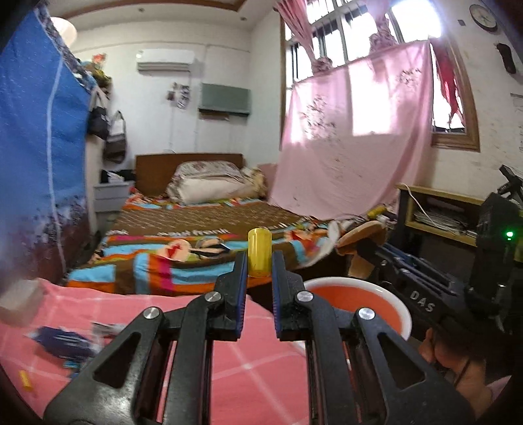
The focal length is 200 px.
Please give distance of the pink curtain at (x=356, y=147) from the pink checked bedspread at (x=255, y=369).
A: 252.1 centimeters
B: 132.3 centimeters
B: 132.3 centimeters
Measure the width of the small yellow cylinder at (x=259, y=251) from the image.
1.5 centimeters
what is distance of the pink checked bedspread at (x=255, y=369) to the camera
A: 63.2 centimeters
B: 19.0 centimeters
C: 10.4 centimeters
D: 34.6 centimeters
B: 19.0 centimeters
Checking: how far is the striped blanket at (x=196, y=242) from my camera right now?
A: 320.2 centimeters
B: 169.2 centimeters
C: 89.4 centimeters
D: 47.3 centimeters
C: 89.4 centimeters
